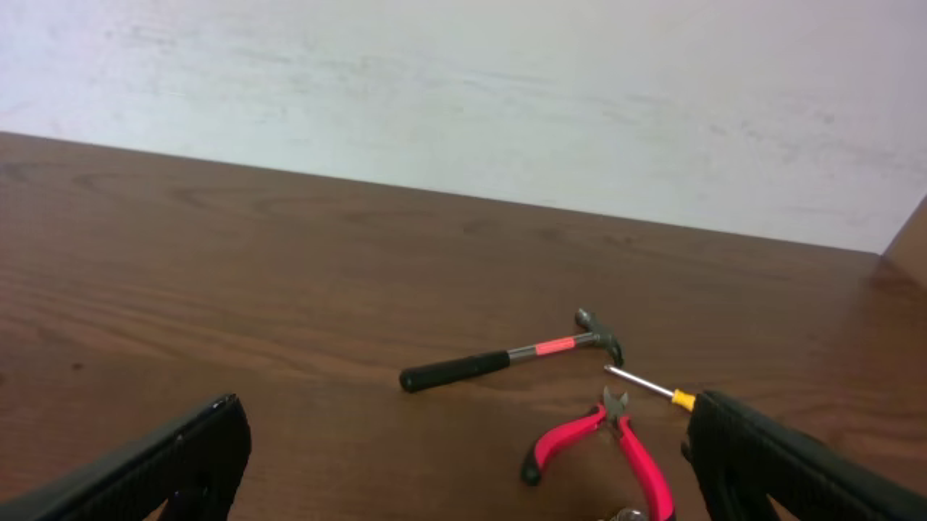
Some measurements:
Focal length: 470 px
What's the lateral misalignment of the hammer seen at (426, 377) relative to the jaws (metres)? left: 0.024 metres
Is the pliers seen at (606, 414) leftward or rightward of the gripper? right
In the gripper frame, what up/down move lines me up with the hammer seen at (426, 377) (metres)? down: 0.137 metres
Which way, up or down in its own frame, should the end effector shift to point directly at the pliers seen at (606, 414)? down
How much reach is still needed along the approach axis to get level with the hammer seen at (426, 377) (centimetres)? 18.9 centimetres
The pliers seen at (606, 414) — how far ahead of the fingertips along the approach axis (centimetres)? 17.0 centimetres
